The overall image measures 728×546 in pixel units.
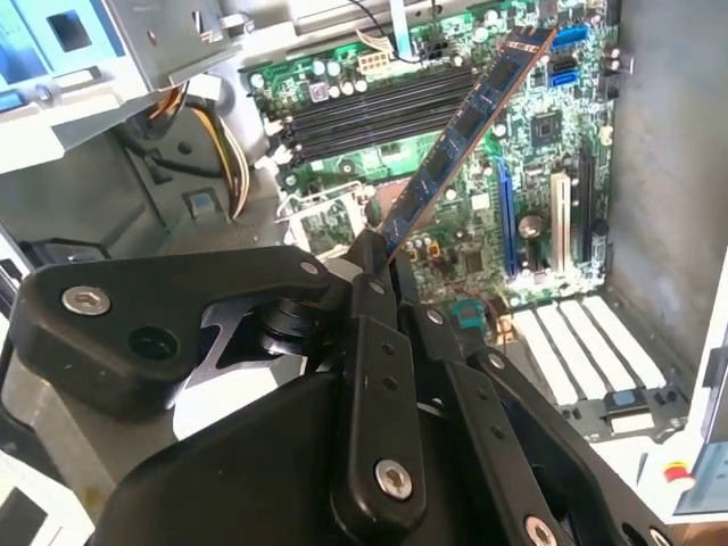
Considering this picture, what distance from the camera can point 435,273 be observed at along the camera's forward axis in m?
0.384

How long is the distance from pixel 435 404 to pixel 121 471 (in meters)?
0.057

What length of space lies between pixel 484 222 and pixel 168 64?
0.828 feet

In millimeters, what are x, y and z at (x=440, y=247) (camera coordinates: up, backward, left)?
(21, -371, -64)

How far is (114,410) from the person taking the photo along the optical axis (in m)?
0.065

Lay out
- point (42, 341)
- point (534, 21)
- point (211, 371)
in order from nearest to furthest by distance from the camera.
1. point (42, 341)
2. point (211, 371)
3. point (534, 21)

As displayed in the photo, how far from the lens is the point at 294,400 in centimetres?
7.7

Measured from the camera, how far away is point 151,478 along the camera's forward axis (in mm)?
55

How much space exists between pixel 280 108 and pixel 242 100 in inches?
1.18

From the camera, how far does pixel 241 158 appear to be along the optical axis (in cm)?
33.0

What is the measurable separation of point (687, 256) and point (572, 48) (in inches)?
5.99

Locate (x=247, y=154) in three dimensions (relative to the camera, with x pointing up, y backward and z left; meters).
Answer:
(0.088, -0.334, 0.086)

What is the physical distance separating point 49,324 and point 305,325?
0.055 metres

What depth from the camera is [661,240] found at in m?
0.301

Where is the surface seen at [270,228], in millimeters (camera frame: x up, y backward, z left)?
(31, -313, 65)

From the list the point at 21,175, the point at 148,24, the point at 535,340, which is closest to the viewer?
the point at 148,24

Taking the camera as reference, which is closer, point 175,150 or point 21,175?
point 21,175

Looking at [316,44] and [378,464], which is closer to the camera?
[378,464]

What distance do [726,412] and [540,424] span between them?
9.30 inches

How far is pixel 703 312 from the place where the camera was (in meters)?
0.273

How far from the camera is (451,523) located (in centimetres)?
6.7

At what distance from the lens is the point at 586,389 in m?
0.319

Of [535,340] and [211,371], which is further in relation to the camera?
[535,340]
